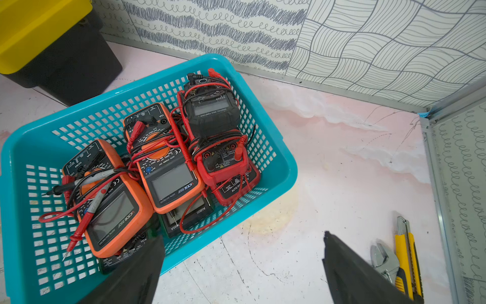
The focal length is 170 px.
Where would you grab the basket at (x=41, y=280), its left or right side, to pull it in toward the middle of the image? right
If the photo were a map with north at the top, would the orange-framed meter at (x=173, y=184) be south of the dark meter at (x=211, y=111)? yes
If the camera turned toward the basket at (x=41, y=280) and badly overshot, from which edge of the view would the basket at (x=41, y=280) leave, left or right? right
